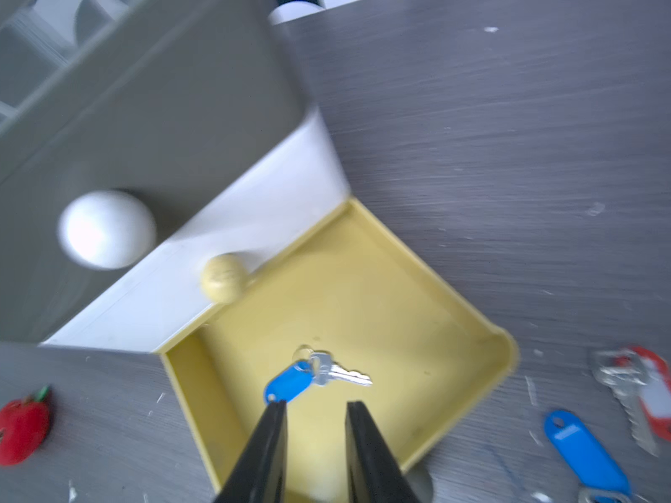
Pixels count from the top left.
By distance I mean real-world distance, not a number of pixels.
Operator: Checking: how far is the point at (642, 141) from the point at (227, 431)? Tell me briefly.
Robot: Somewhere around 380 millimetres.
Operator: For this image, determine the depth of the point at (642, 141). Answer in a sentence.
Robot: It's roughly 224 millimetres from the lens.
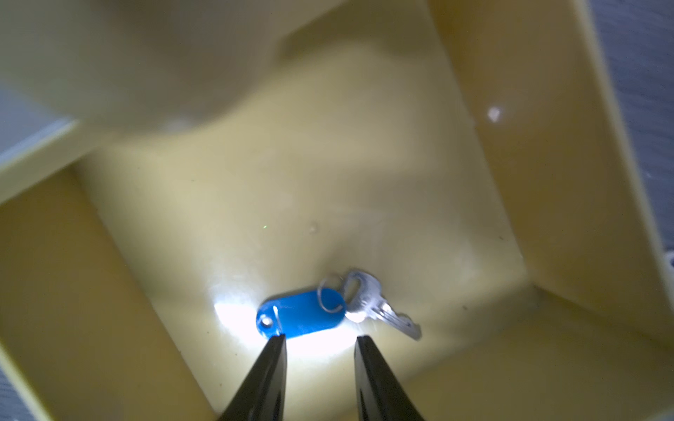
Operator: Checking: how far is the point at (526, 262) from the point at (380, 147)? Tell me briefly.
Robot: Somewhere around 98 millimetres.
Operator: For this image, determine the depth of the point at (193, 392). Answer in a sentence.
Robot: It's roughly 120 millimetres from the lens.
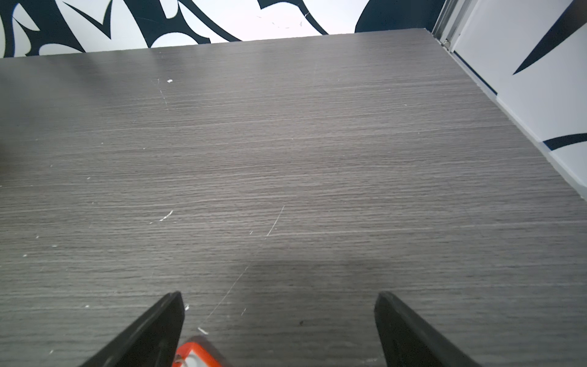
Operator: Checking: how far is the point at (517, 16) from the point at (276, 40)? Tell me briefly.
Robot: Somewhere around 357 millimetres.
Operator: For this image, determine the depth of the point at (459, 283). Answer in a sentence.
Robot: It's roughly 133 millimetres from the lens.
